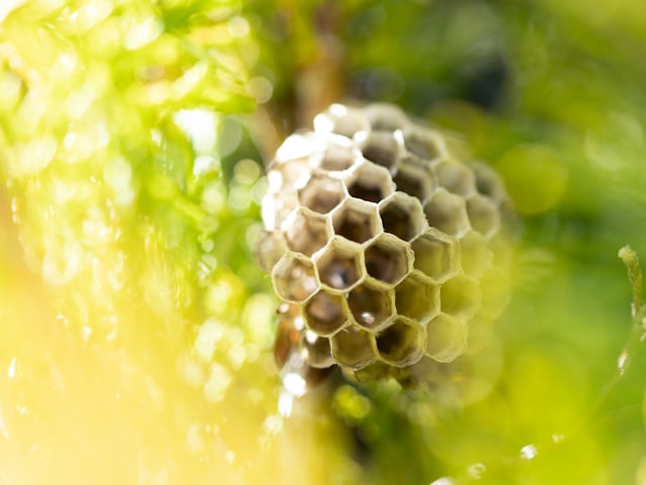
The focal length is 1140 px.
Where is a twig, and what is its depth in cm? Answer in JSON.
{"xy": [638, 319], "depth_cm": 14.5}
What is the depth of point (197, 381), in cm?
17.2
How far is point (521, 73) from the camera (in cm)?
18.3
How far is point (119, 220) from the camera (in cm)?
17.0
